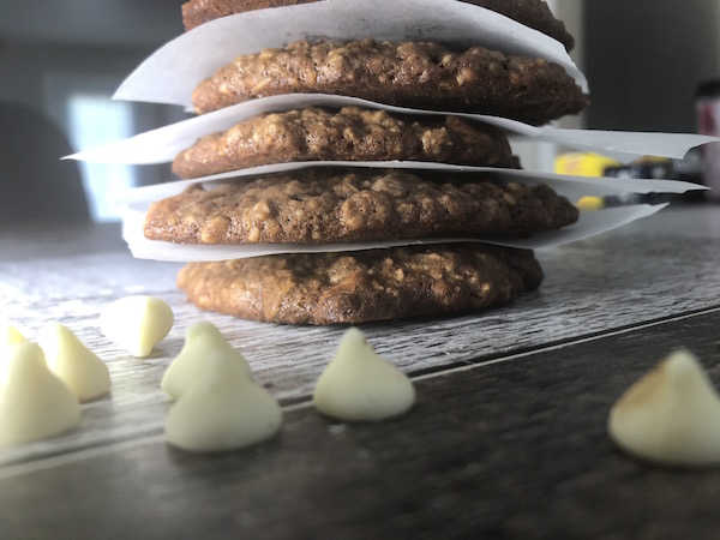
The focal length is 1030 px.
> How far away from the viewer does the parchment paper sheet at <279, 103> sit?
16.0 cm
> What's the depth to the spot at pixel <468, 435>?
11.0 cm
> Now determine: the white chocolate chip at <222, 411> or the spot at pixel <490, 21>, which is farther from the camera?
the spot at pixel <490, 21>
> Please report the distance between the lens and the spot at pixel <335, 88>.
15.6 cm
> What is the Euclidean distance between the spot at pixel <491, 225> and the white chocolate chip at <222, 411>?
6.5 cm
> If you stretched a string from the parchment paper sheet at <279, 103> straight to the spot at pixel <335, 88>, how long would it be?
1.0 cm
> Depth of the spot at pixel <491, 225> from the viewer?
16.0 cm
